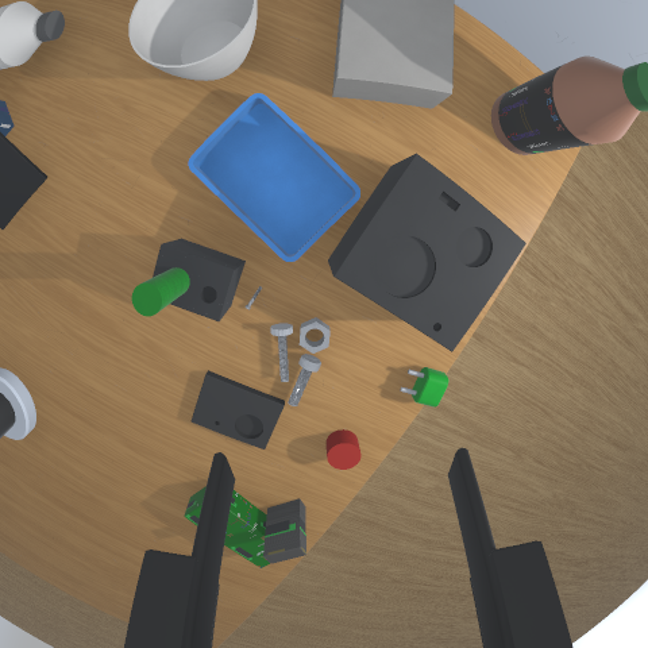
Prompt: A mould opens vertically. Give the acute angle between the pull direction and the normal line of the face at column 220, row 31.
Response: 0 deg

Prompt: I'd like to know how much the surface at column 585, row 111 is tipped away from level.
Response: 60 deg

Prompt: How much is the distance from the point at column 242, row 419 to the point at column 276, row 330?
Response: 106 mm

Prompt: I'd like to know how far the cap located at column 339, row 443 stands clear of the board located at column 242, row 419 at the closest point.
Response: 55 mm

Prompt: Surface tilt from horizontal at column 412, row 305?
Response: 1 deg

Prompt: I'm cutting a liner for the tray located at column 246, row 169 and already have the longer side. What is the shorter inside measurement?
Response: 75 mm

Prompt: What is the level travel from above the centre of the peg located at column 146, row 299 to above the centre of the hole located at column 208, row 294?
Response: 27 mm

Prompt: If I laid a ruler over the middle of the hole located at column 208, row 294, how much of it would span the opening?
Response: 13 mm

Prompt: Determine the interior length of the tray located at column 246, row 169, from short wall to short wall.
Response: 114 mm

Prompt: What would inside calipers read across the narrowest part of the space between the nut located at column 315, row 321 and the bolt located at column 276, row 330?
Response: 6 mm

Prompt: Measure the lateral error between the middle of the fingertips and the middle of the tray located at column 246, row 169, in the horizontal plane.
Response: 109 mm

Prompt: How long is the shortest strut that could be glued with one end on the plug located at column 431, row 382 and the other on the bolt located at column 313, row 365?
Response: 79 mm

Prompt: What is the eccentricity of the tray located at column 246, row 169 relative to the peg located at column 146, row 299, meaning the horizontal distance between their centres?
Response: 106 mm

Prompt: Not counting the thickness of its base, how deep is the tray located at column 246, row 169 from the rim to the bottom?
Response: 17 mm

